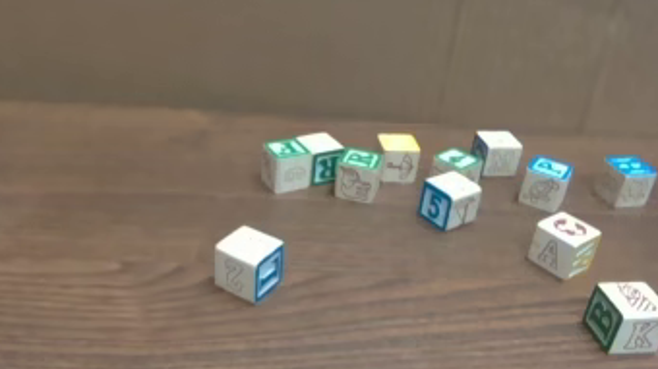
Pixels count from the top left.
**Could you check which is nearer to the camera, the spot at pixel <198, 227> or the spot at pixel <469, 109>?**
The spot at pixel <198, 227>.

**What distance is the spot at pixel <550, 116> from the camera at?**
64.5 centimetres.

**How much distance separates the camera from the spot at pixel <132, 286>?**
37.1 centimetres.

**Tell me the distance from the viewpoint to the spot at pixel <182, 313>.**
35.5 centimetres.

**I need to know: is the spot at pixel <533, 199> nearer the camera than the spot at pixel <343, 0> is? Answer yes or no.**
Yes.

**Distance of the spot at pixel <343, 0> relative to the spot at pixel <198, 227>?**
26.7 centimetres.

**How distant is the spot at pixel <550, 116> from the spot at pixel <533, 199>?**
17.4 centimetres.

